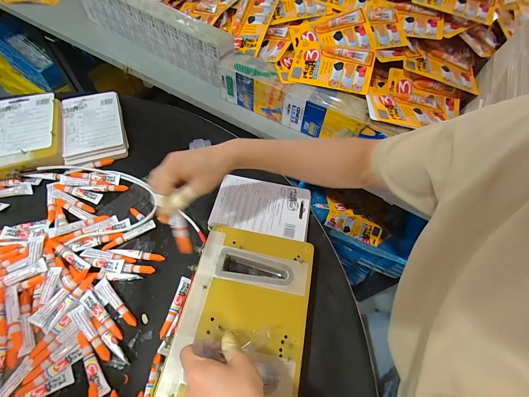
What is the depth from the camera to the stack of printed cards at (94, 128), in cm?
54.7
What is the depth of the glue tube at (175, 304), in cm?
38.4
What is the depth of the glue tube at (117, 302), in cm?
38.4
